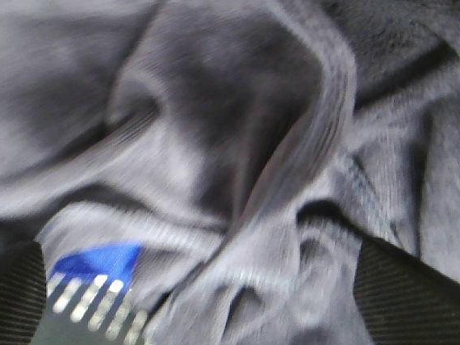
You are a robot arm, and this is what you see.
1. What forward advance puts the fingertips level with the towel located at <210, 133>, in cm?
6.1
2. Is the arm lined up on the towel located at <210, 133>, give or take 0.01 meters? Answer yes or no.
No
